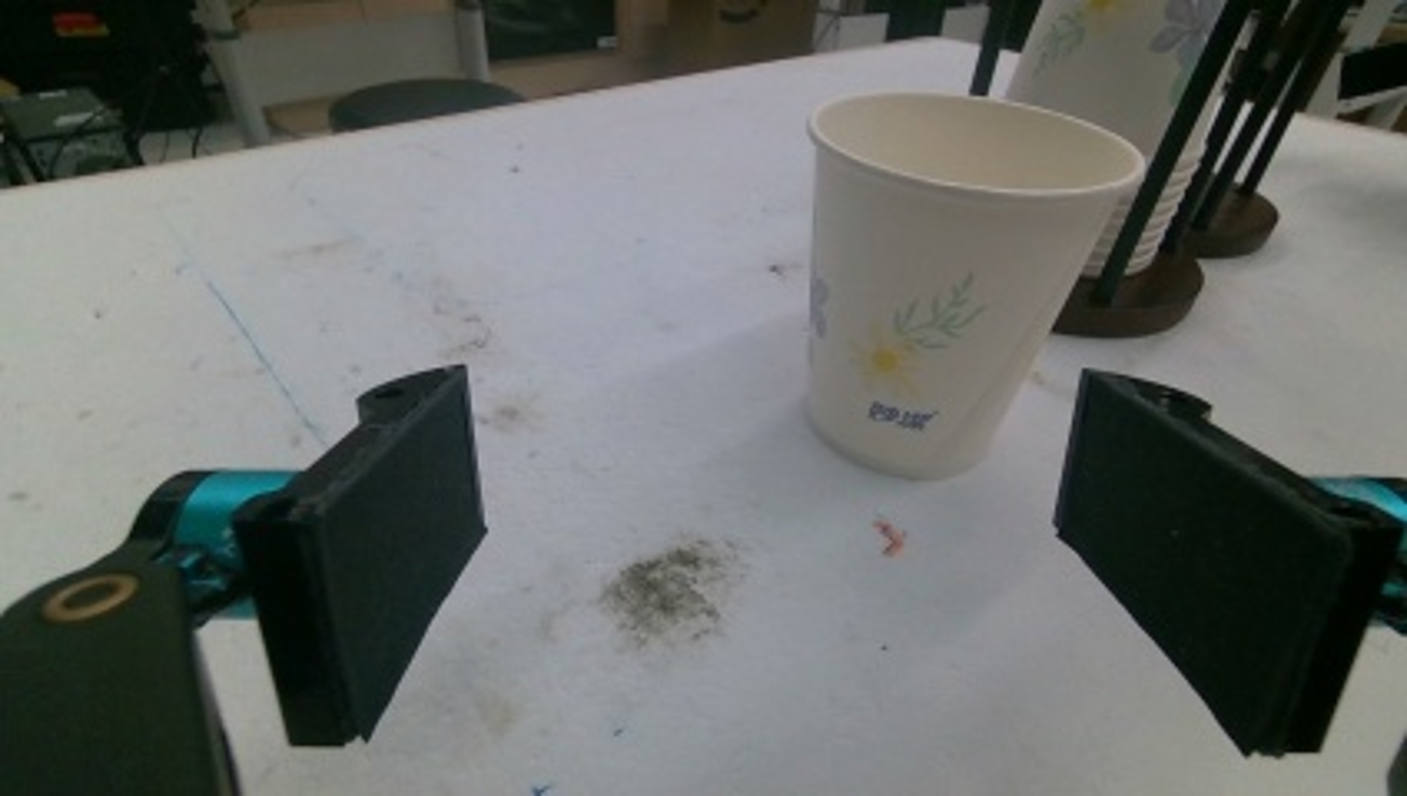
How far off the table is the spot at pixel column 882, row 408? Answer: 1.9 cm
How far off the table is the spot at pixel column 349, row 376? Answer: 0.0 cm
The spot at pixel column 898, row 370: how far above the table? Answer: 3.2 cm
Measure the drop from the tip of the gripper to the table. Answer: 5.4 cm
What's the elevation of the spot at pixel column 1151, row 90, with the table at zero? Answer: 7.7 cm
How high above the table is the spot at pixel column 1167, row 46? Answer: 8.9 cm
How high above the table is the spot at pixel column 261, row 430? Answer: 0.0 cm
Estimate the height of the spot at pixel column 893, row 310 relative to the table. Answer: 4.8 cm
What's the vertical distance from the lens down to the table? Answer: 12.5 cm
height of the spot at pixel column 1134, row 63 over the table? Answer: 8.4 cm
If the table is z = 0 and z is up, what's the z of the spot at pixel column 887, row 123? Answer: 7.4 cm
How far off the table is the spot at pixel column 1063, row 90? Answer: 7.3 cm
